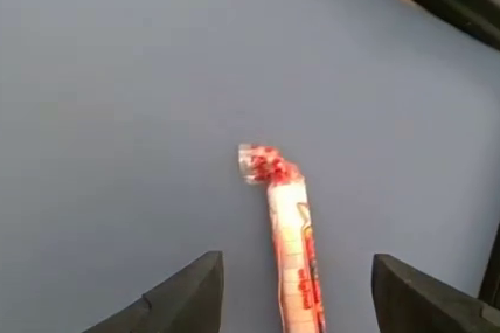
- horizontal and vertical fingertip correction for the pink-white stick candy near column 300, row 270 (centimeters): 0.0 left, 0.4 down
